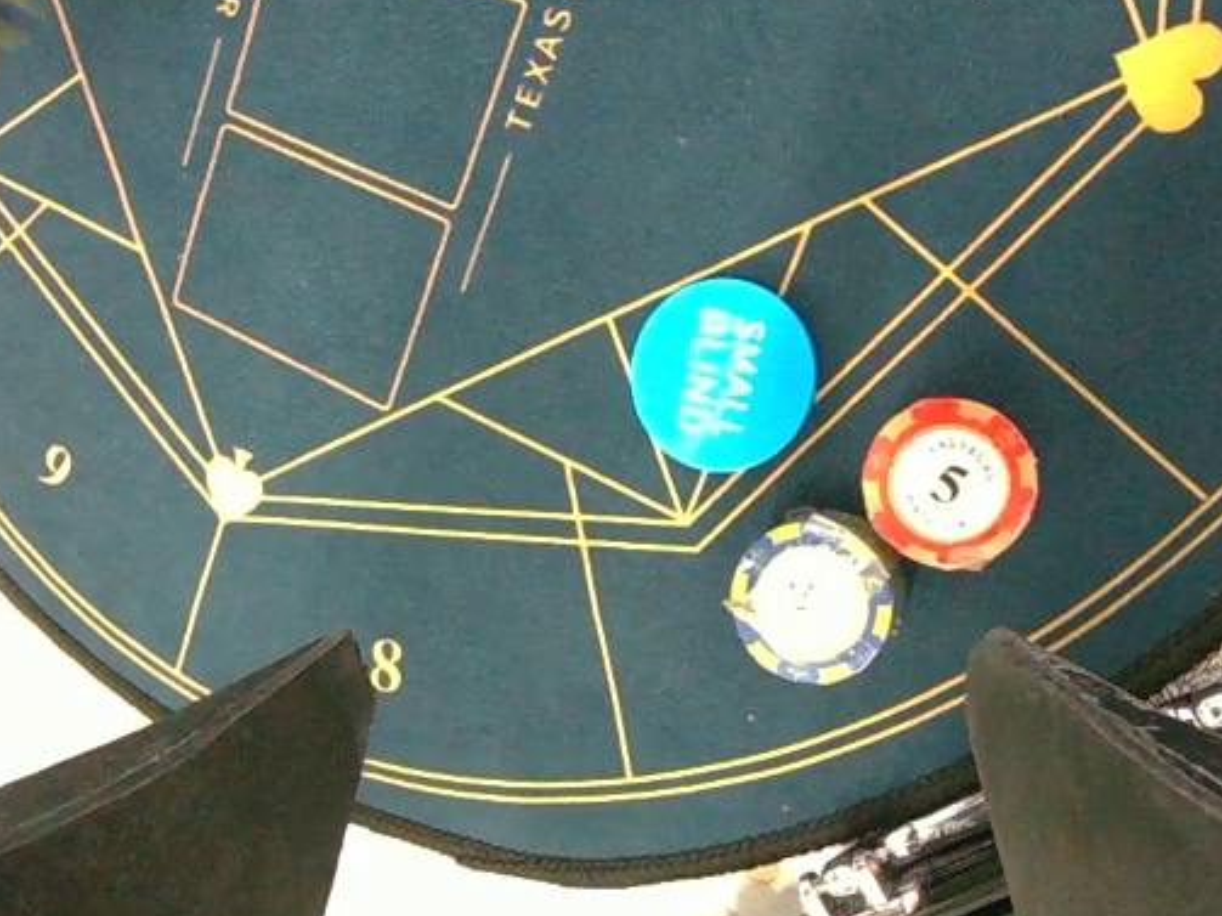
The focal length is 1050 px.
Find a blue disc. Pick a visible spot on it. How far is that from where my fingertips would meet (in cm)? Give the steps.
Where the fingertips would meet: pixel (665, 654), depth ≈ 14.9 cm
Blue disc: pixel (722, 353), depth ≈ 27.4 cm
Forward = object depth - fingertip depth = 27.4 - 14.9 = 12.5 cm
Right of the fingertips ≈ 1.4 cm
Down from the fingertips ≈ -6.3 cm
Total distance = √(forward² + right² + down²) = √(12.5² + 1.4² + (-6.3)²) = 14.1 cm
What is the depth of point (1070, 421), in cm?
25.2
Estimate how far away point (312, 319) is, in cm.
32.3
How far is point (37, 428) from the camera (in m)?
0.368
